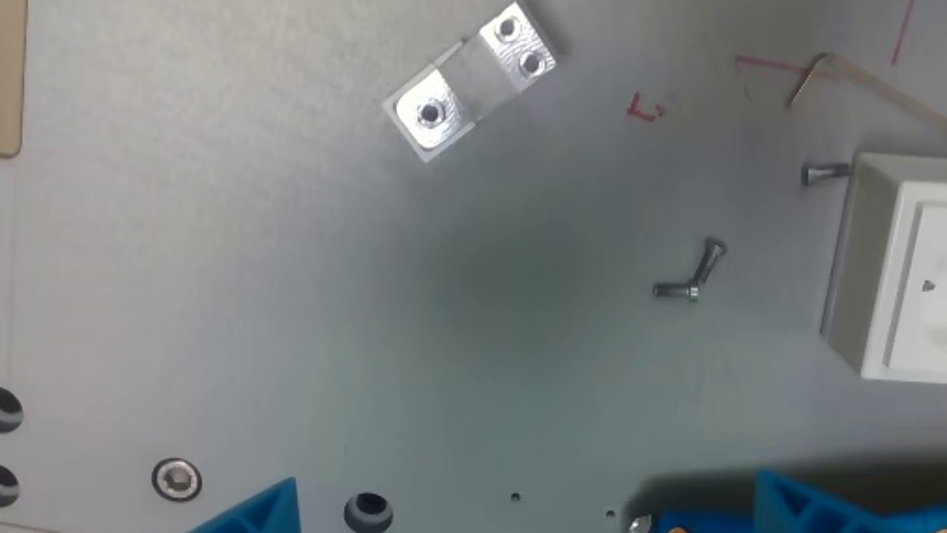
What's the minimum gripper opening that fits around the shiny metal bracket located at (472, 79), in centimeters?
My estimate is 2.1 cm.
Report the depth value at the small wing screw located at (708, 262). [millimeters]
Roughly 386 mm from the viewpoint.
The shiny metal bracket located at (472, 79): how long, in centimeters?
Best guess, 5.3 cm.
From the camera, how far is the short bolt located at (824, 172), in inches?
Around 14.8 in.
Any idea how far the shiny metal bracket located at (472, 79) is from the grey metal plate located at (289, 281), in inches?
Approximately 3.8 in.
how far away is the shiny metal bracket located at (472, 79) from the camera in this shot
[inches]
13.6 in, roughly.
